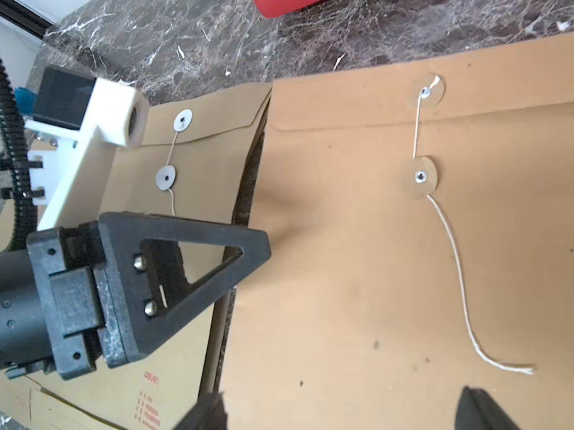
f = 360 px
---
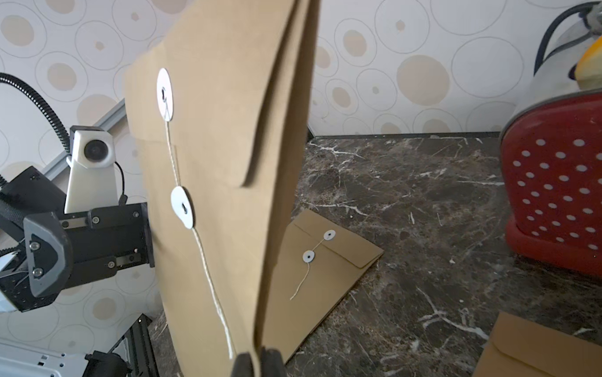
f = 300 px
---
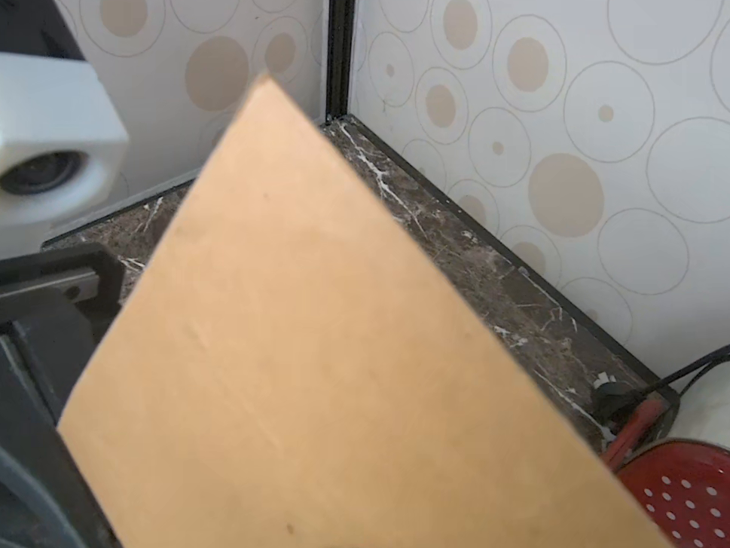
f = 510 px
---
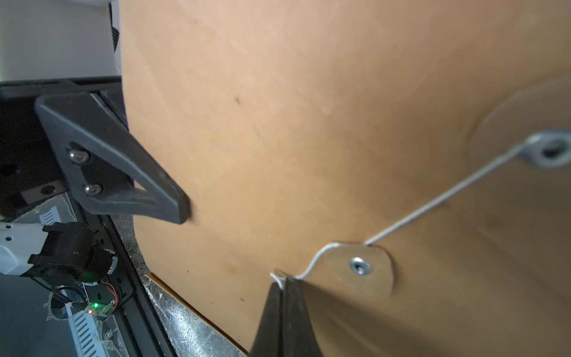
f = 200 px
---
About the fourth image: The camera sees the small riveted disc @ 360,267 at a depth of seven centimetres.
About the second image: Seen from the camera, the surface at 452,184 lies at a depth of fifty-four centimetres.
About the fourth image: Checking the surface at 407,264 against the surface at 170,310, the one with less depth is the surface at 407,264.
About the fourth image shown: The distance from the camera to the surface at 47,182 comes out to twelve centimetres.
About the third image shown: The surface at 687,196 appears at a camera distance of fifty-five centimetres.
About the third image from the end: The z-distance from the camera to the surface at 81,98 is sixty-five centimetres.
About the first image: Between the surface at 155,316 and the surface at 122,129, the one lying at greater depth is the surface at 122,129.
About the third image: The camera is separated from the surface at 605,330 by sixty-nine centimetres.
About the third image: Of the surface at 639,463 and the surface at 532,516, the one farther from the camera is the surface at 639,463.
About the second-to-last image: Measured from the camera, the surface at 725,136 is fifty-one centimetres away.
